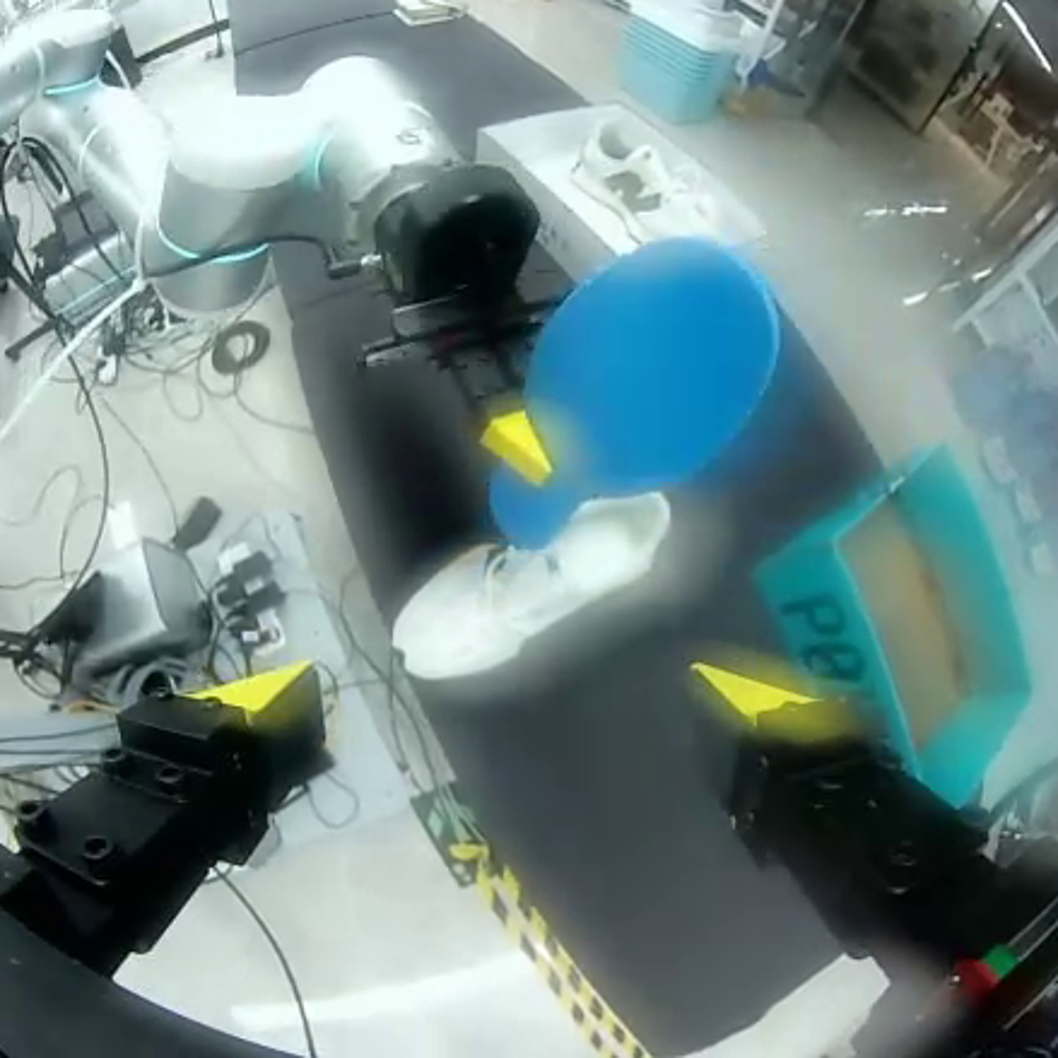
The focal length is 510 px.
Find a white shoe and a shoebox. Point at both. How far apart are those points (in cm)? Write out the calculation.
White shoe: pixel (495, 596), depth: about 43.0 cm
Shoebox: pixel (582, 234), depth: about 59.1 cm
Difference in the image plane: about 43.0 cm
Depth difference = 59.1 - 43.0 = 16.1 cm
Total distance = sqrt(difference in the image plane^2 + depth difference^2) = sqrt(43.0^2 + 16.1^2) = 45.9 cm
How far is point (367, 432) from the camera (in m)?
0.571
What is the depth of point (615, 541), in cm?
49.4
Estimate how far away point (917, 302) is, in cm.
187.3
